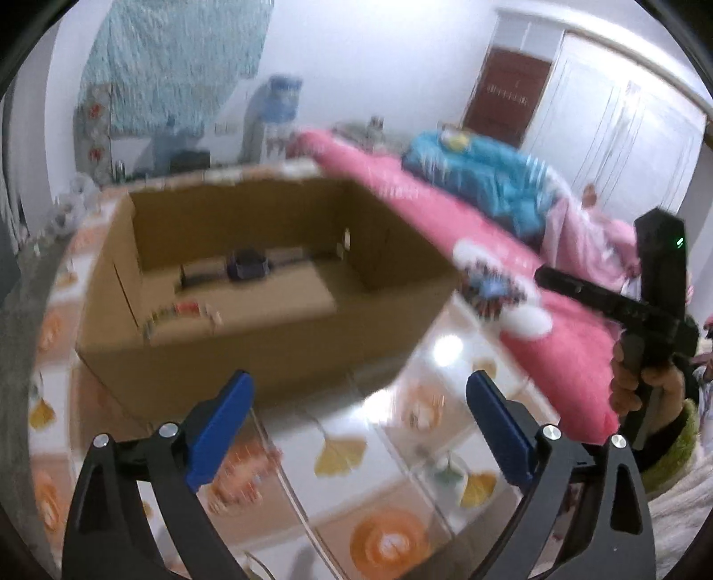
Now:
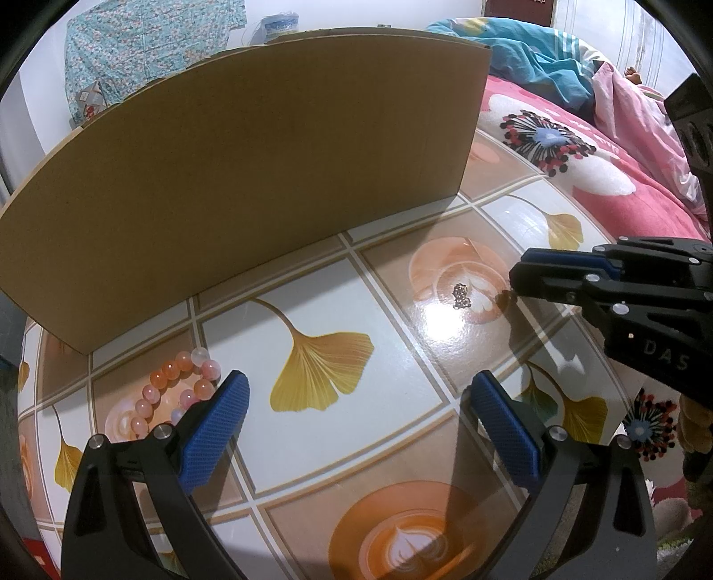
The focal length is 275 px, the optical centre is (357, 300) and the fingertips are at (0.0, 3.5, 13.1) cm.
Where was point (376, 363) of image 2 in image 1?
[369, 453]
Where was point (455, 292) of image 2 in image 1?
[410, 415]
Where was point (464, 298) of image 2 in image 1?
[415, 418]
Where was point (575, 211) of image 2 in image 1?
[495, 355]
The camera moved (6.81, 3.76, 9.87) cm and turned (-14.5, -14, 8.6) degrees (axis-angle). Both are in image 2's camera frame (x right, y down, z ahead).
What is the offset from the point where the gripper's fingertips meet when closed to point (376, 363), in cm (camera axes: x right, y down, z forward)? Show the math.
Same point in image 1: (369, 453)
Lens distortion: large, but it has little effect on this depth
Corrected for the turn = (369, 453) rotated by (14.5, 14, -8.6) degrees = (451, 368)
Parallax in x = 451 − 376 = 75 px
Pixels from centre = 451 − 357 = 94 px
Depth = (focal length × move right − pixels from centre × move ahead) / parallax = (275 × 6.81 − 94 × 9.87) / 75 = (1872.75 − 927.78) / 75 = 944.97 / 75 = 12.6 cm
Right of the camera = (x − centre x) × depth / focal length = (376 − 357) × 12.6 / 275 = 0.9 cm
Down from the camera = (y − centre y) × depth / focal length = (363 − 300) × 12.6 / 275 = 2.9 cm
From the fingertips = (right, down, depth) − fingertips = (0.9, 2.9, 12.6) − (0.0, 3.5, 13.1) = (0.9, -0.6, -0.5) cm
If I closed now, would that point be between the fingertips? yes
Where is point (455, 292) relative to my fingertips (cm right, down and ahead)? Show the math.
Same point in image 1: (410, 415)
Lens distortion: too large to triangulate
Estimated depth ≈ 13.7 cm
Right of the camera ≈ 5.1 cm
Down from the camera ≈ -0.4 cm
From the fingertips = (right, down, depth) − fingertips = (5.1, -0.4, 13.7) − (0.0, 3.5, 13.1) = (5.1, -3.9, 0.6) cm
If I closed now, would that point be between the fingertips? no
